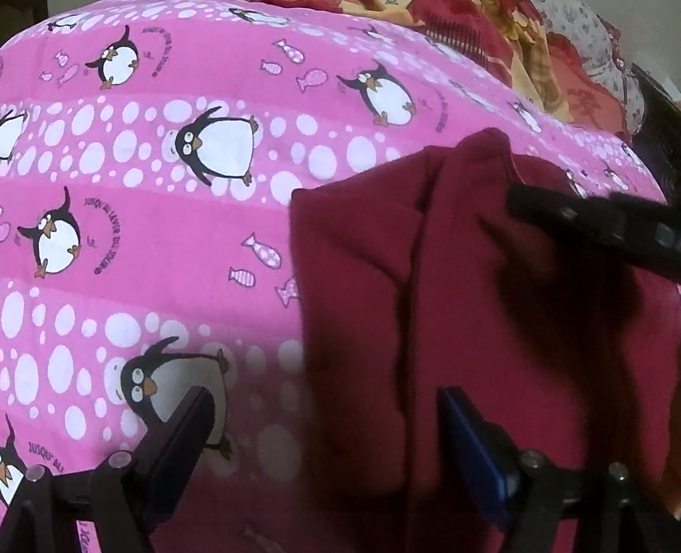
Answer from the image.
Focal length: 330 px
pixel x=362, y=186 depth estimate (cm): 17.2
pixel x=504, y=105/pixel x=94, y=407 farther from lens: pixel x=504, y=105
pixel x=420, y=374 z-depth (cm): 11.7
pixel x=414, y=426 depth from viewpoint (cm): 10.7
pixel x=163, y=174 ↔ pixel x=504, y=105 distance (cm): 33.9
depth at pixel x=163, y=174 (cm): 17.0
